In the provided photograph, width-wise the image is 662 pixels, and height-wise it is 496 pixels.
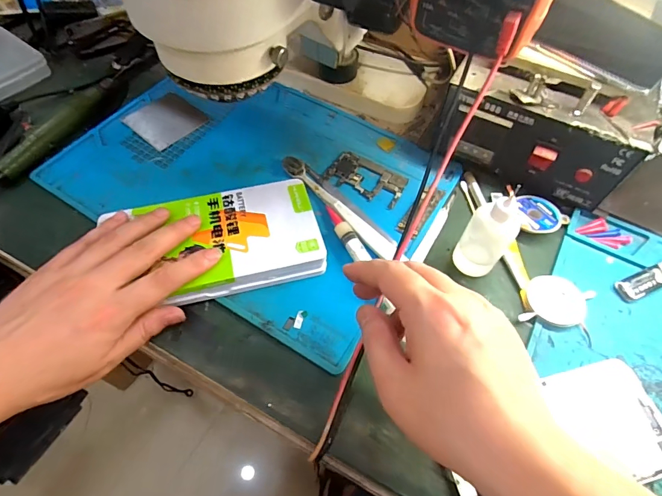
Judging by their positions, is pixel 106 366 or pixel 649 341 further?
pixel 649 341

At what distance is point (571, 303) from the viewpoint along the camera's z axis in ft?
1.05

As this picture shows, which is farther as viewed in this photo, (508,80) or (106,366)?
(508,80)

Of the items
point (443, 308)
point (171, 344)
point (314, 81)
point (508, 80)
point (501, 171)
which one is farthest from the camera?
point (314, 81)

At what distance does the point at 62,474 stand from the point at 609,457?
1093 mm

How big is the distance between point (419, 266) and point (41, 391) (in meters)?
0.25

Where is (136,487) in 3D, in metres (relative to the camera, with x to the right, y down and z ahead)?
(-0.442, 0.544, 0.903)

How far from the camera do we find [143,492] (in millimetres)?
898

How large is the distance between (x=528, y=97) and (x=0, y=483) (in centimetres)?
121.8

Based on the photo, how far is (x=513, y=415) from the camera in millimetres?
174

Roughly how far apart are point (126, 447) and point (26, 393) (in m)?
0.86

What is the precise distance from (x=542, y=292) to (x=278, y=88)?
0.35 meters

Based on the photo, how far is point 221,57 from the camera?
0.817 feet

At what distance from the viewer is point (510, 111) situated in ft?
1.09

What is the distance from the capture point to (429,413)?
0.19 meters

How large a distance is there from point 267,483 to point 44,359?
745 millimetres

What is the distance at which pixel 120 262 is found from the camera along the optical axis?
28.6 cm

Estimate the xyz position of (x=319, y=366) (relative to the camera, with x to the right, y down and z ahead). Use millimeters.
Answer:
(-8, 88, 295)

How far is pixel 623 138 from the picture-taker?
0.31 meters

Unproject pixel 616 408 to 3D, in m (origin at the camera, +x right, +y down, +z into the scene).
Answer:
(0.201, 0.113, 0.279)

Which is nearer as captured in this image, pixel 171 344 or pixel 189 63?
pixel 189 63

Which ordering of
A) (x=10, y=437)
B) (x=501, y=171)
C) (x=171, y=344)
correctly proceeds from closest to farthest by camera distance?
(x=171, y=344) < (x=501, y=171) < (x=10, y=437)

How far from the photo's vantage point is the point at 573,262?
342 mm
